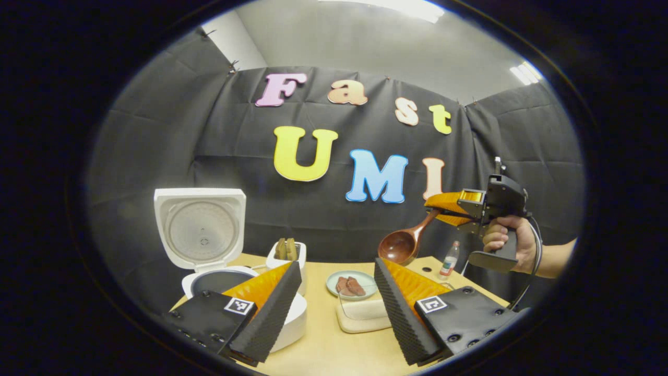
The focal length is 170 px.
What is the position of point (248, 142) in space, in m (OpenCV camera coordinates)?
(-0.508, -0.315, 0.830)

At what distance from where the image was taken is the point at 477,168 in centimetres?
82.4

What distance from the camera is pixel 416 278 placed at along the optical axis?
9.6cm

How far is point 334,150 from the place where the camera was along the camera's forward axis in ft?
2.957

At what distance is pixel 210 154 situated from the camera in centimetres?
77.5

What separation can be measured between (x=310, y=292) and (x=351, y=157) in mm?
790

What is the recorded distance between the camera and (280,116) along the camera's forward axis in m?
0.867

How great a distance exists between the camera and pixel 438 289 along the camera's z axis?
0.246 ft

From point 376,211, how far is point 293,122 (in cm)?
76.5

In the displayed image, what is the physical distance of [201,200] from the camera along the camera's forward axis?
0.301m

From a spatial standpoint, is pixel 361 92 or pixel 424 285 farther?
pixel 361 92

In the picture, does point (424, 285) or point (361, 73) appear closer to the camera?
point (424, 285)

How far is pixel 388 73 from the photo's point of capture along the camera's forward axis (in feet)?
2.934

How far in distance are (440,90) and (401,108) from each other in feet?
1.575

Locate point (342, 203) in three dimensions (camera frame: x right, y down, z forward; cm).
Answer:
(3.3, 7.8, 90.4)

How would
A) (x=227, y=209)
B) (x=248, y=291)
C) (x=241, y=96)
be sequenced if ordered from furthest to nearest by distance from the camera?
(x=241, y=96), (x=227, y=209), (x=248, y=291)

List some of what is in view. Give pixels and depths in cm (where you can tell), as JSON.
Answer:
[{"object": "tabletop", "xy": [334, 350]}, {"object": "open rice cooker", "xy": [201, 235], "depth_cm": 32.3}, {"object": "wooden spoon", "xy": [404, 243]}]

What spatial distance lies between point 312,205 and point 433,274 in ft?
2.629
